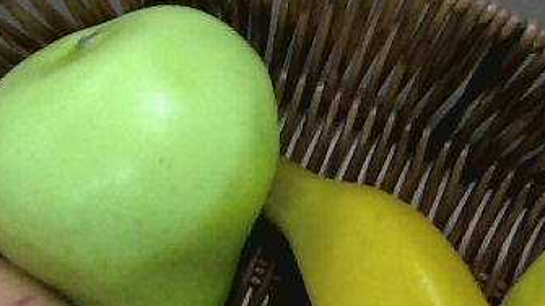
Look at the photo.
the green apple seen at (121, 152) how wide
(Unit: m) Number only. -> 0.068
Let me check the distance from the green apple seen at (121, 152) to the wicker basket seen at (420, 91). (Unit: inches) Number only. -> 3.6
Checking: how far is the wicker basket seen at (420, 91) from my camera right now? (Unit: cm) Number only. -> 21.2
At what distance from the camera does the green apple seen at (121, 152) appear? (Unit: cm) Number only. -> 15.8
